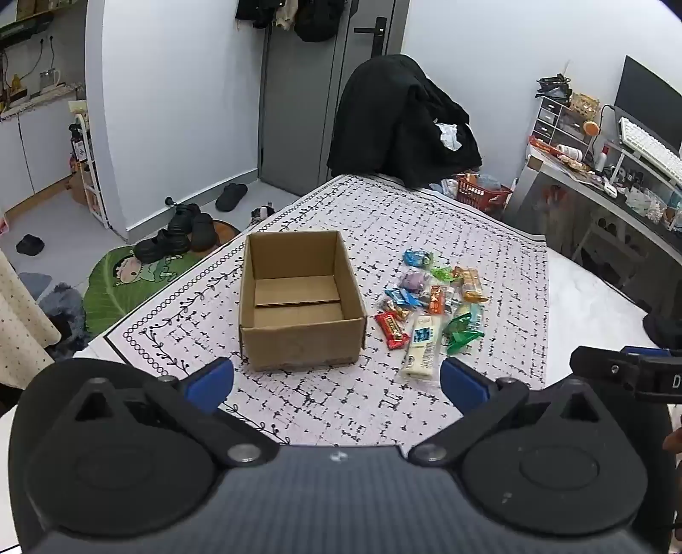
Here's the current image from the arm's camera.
Seen from the camera, the spot at (426, 294) lies at a depth of 535 mm.
The estimated depth of the spot at (584, 112) from the camera is 708 mm.
Relative to the camera, the spot at (507, 132) sits at a depth of 1006 mm.
The spot at (584, 210) has a depth from the camera of 874 mm.
Between the spot at (306, 156) and the spot at (106, 331), the one that lies farther from the camera is the spot at (306, 156).
In camera coordinates, the spot at (358, 185) has a depth of 849 mm.
Between the spot at (584, 112) and the spot at (426, 294), the distance is 922 mm.
